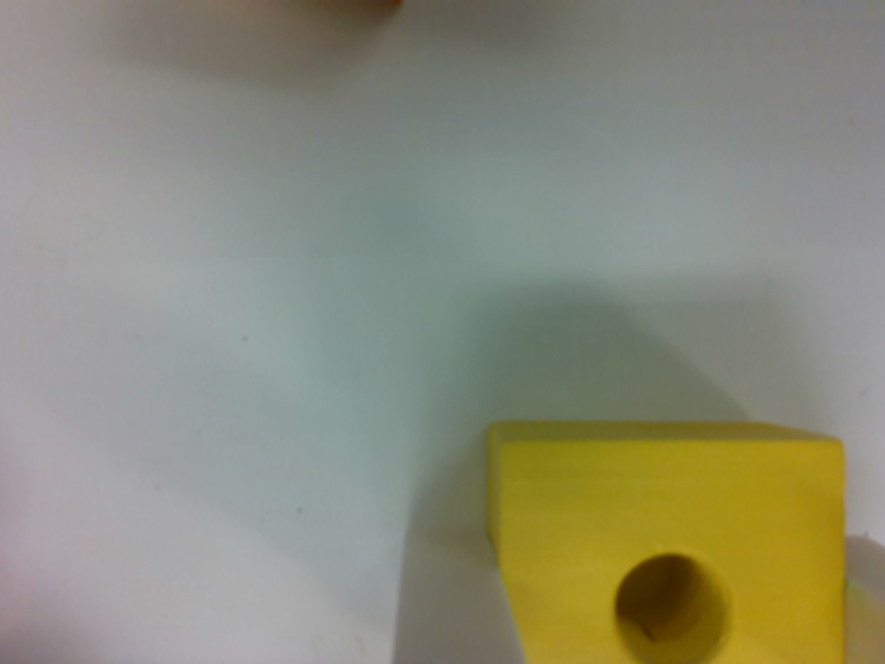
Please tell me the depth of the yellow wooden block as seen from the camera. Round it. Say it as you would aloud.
twelve centimetres
